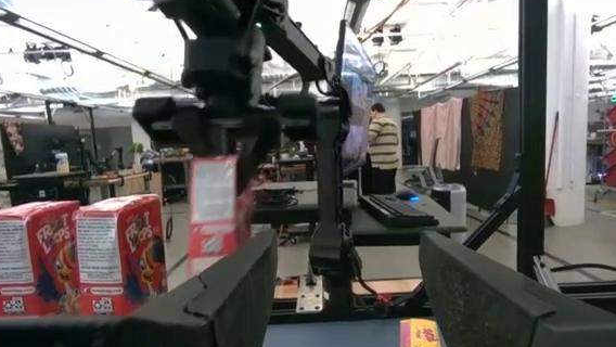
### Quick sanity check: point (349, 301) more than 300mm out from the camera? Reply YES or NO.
YES

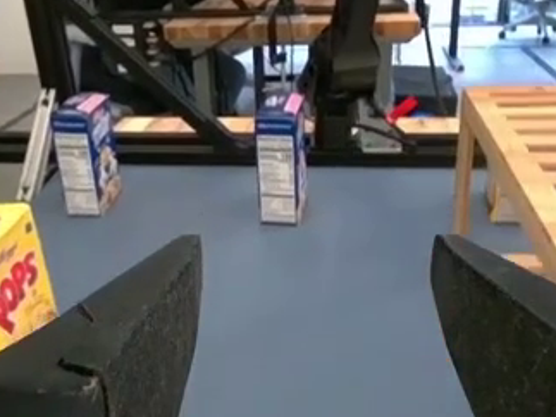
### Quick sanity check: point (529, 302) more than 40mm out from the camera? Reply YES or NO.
YES

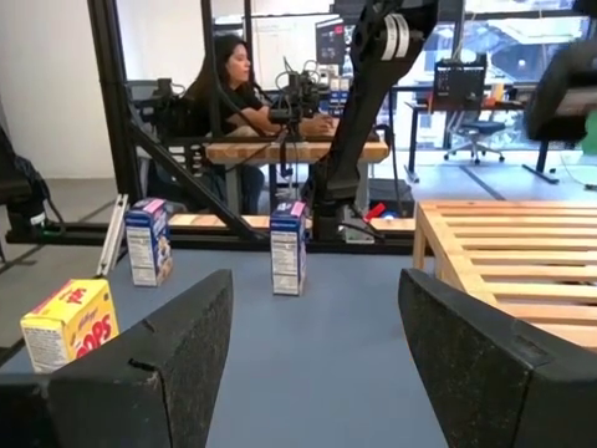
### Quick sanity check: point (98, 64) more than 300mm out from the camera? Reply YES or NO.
YES

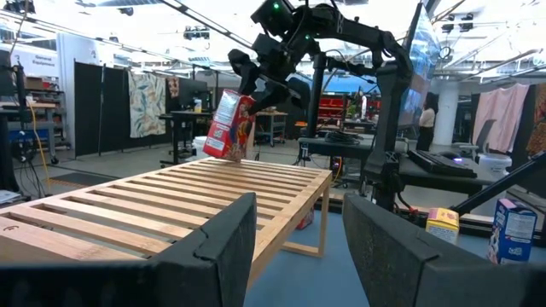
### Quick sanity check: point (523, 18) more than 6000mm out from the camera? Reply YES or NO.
NO

